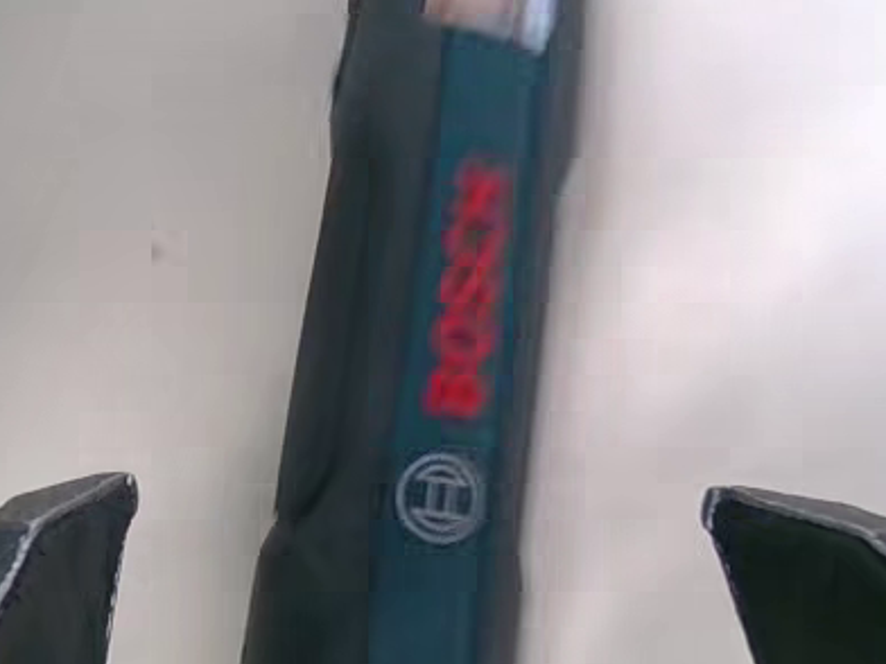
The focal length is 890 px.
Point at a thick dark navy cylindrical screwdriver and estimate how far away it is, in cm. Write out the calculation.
Pixel: (380, 642)
Edge pixels: (295, 380), (533, 409)
Span in the image = √((533 - 295)² + (409 - 380)²) = 240 px
Actual span ≈ 3.6 cm
Distance = focal length × actual span / span in the image = 890 × 3.6 / 240 = 13.3 cm
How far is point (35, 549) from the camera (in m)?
0.074
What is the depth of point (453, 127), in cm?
13.1
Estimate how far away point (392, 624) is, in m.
0.122
